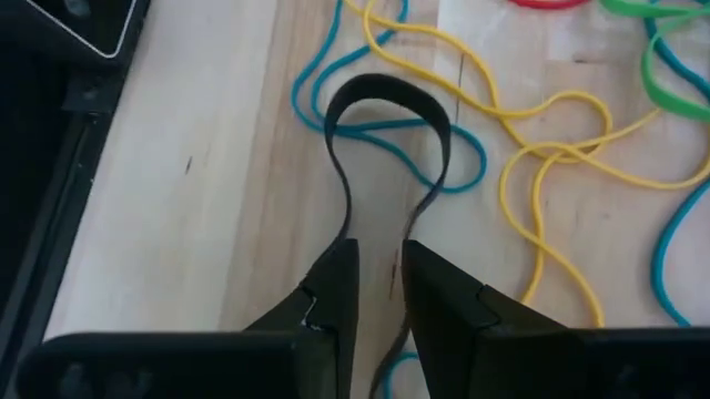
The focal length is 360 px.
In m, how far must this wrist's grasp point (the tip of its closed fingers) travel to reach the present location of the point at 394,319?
0.032

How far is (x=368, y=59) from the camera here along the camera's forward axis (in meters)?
0.156

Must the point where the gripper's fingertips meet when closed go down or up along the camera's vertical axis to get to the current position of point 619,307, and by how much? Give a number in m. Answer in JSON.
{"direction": "down", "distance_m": 0.019}

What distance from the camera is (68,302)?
5.64 inches

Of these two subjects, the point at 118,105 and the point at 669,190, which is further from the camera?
the point at 118,105

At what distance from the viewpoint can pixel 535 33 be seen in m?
0.151

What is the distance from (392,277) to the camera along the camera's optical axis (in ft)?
0.434

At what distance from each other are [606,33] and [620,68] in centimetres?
1.7

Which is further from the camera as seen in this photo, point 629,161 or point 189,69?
point 189,69

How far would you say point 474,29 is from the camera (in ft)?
0.507

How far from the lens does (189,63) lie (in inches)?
6.53

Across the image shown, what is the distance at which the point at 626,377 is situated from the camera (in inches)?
1.42

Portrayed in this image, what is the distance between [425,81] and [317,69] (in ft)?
0.153

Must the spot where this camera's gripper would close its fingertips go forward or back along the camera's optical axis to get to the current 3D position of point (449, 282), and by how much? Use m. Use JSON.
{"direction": "back", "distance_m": 0.031}

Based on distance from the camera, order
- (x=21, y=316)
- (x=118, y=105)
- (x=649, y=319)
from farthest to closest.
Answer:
1. (x=118, y=105)
2. (x=21, y=316)
3. (x=649, y=319)

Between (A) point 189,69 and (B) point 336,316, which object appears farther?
(A) point 189,69

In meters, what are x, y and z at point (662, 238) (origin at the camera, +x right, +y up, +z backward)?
(0.108, -0.015, -0.125)

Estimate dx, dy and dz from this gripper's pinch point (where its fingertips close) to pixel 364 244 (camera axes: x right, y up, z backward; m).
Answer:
(-0.006, 0.001, -0.027)

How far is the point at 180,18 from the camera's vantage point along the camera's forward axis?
0.568 feet

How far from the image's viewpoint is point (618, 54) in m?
0.145

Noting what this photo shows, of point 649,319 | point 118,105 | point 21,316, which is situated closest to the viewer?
point 649,319

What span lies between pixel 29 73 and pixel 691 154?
286 mm

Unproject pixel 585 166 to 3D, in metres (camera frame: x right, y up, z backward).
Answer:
(0.087, 0.011, -0.135)

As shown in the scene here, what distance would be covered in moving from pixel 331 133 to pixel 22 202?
0.138m

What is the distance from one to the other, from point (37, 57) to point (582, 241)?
0.826 ft

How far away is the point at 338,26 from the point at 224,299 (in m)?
0.126

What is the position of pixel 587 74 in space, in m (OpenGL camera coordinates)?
(0.094, 0.049, -0.144)
